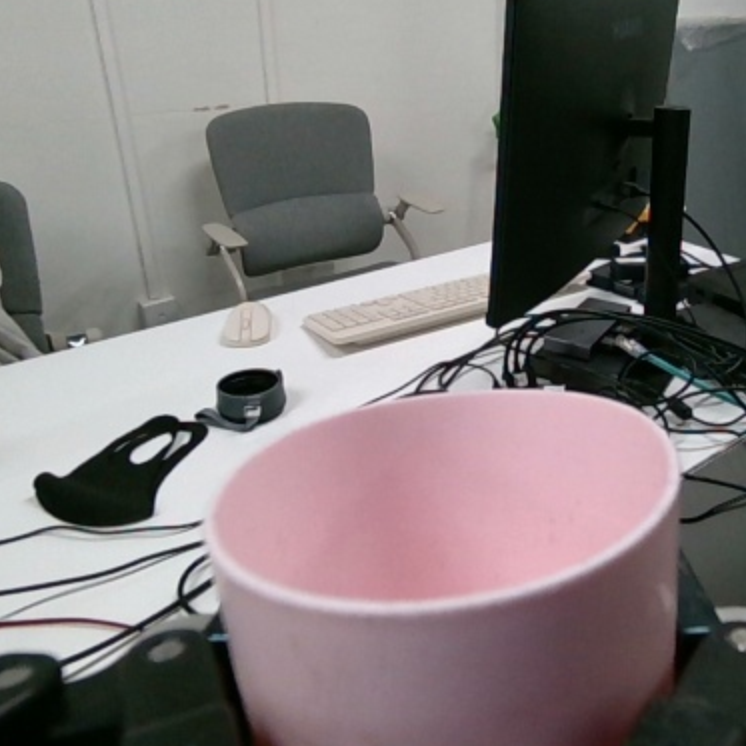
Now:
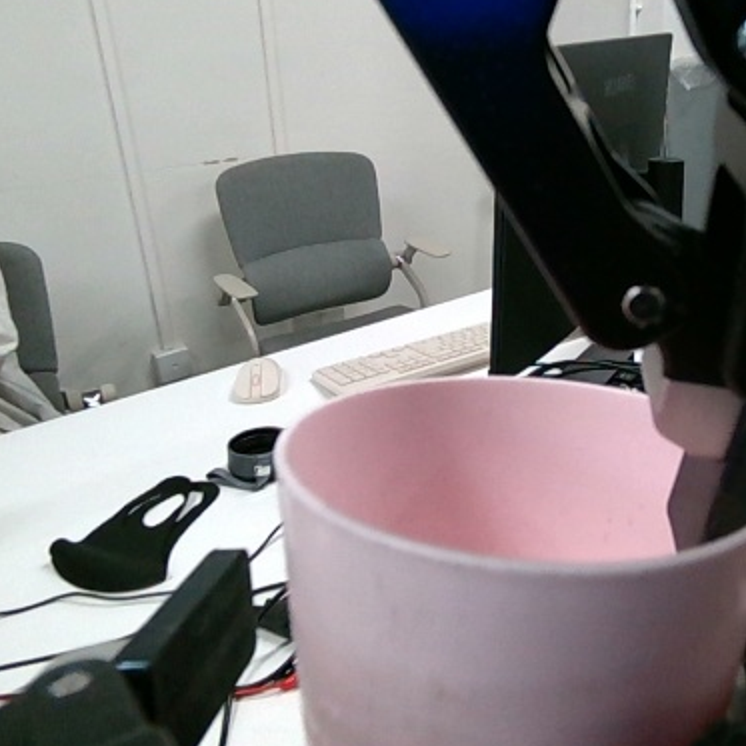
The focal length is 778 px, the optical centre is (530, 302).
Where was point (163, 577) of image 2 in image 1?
[150, 513]
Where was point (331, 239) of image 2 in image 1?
[322, 191]
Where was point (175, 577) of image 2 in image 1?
[162, 512]
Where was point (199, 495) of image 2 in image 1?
[187, 434]
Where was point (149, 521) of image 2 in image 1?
[135, 458]
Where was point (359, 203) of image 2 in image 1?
[351, 156]
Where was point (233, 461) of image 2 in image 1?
[221, 401]
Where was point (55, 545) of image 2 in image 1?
[39, 479]
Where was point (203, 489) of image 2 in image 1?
[191, 428]
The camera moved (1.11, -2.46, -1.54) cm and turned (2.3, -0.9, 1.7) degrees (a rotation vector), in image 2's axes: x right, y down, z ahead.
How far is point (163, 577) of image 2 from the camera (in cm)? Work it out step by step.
In image 1: (150, 513)
Lens distortion: small
With the camera's turn undone = (150, 513) rotated by (-2.3, 0.9, -1.7) degrees = (167, 556)
Disparity in y = 556 − 577 = -21 px
Pixels from centre = 556 − 302 = 254 px
Depth = (focal length × move down − pixels from centre × move ahead) / disparity = (778 × (-2.46) − 254 × (-1.54)) / (-21) = (-1913.88 − (-391.16)) / (-21) = -1522.72 / (-21) = 72.5 cm
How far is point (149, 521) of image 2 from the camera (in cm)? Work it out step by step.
In image 1: (135, 458)
Lens distortion: small
With the camera's turn undone = (135, 458) rotated by (-2.3, 0.9, -1.7) degrees = (152, 501)
Disparity in y = 501 − 521 = -20 px
Pixels from centre = 501 − 302 = 199 px
Depth = (focal length × move down − pixels from centre × move ahead) / disparity = (778 × (-2.46) − 199 × (-1.54)) / (-20) = (-1913.88 − (-306.46)) / (-20) = -1607.42 / (-20) = 80.4 cm
